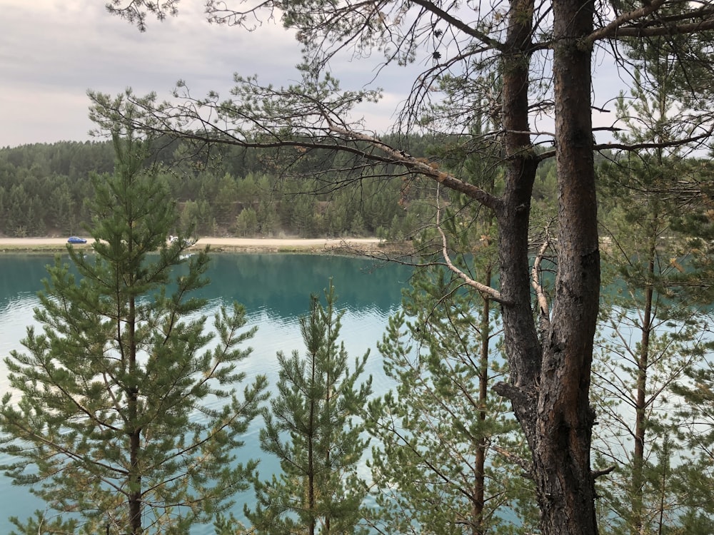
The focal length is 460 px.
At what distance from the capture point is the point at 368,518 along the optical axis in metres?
5.16

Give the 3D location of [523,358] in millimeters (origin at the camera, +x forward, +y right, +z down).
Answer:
(2465, 887, 484)

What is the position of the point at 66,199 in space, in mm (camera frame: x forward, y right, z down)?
(48844, -30670, -7188)

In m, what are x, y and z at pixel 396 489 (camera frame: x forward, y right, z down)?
(5.18, 0.44, 2.49)

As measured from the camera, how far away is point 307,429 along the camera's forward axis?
4.05 m

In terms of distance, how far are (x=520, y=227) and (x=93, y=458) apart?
437cm

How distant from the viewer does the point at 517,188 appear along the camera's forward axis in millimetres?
2504

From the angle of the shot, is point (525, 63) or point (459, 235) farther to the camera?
point (459, 235)

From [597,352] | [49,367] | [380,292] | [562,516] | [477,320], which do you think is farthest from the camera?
[380,292]

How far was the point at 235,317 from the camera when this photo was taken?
5250 millimetres

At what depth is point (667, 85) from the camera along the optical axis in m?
2.79

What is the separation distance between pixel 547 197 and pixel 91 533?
5692 mm

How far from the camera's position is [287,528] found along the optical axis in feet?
14.1

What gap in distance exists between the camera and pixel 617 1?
2.10 metres

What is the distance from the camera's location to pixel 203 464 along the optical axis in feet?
16.0

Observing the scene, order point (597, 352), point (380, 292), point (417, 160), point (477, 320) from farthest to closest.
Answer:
1. point (380, 292)
2. point (597, 352)
3. point (477, 320)
4. point (417, 160)

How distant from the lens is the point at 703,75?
8.75ft

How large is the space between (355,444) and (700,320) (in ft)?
12.2

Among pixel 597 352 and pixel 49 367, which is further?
pixel 597 352

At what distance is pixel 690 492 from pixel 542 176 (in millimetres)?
9784

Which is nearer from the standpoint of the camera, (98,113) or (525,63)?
(525,63)

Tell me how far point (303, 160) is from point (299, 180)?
14.7 inches

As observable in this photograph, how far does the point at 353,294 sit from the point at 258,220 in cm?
2902
